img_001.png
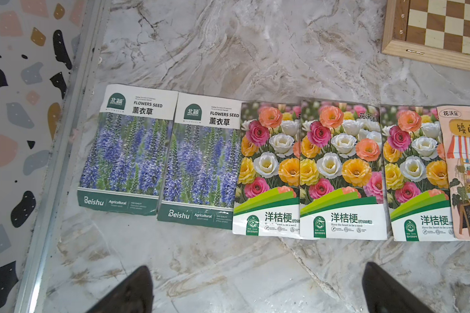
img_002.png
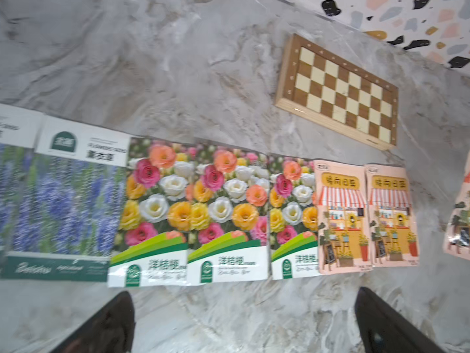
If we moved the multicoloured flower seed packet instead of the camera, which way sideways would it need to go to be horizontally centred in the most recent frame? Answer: right
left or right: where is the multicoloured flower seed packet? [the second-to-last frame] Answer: right
